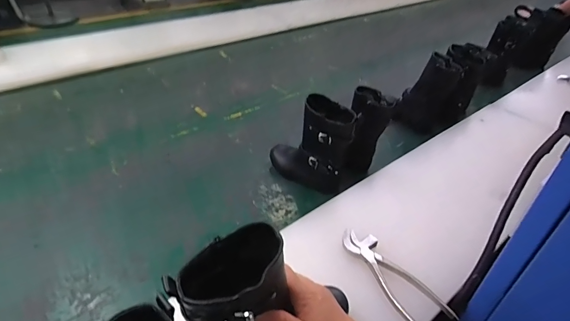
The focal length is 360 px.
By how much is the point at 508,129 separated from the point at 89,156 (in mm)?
992

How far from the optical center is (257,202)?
70.9 centimetres

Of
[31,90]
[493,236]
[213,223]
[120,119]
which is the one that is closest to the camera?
[493,236]

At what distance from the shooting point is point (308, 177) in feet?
2.357

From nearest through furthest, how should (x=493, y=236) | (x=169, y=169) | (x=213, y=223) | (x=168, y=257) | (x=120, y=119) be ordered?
(x=493, y=236) → (x=168, y=257) → (x=213, y=223) → (x=169, y=169) → (x=120, y=119)

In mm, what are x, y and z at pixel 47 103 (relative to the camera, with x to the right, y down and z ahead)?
(-641, -152, 982)

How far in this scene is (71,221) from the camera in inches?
25.17

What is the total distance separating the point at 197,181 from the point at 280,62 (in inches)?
27.26

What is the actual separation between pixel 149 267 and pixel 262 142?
1.328 ft

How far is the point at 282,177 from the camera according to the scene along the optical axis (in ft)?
2.514

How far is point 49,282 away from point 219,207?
0.948 feet

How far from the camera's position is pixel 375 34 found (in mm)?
1803

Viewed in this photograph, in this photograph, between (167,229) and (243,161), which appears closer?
(167,229)

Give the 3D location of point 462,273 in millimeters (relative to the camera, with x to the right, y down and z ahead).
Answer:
(366, 233, 725)

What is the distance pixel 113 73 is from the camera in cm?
116.2

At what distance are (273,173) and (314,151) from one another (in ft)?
0.441

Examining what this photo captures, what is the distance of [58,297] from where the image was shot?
20.68 inches

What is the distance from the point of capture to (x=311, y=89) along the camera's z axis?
108.7cm

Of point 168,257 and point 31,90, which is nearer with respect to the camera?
point 168,257

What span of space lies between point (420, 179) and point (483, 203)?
15.4 cm

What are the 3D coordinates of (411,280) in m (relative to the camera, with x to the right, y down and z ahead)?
(0.181, 0.172, 0.503)

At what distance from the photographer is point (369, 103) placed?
0.694m

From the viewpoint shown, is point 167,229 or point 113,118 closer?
point 167,229
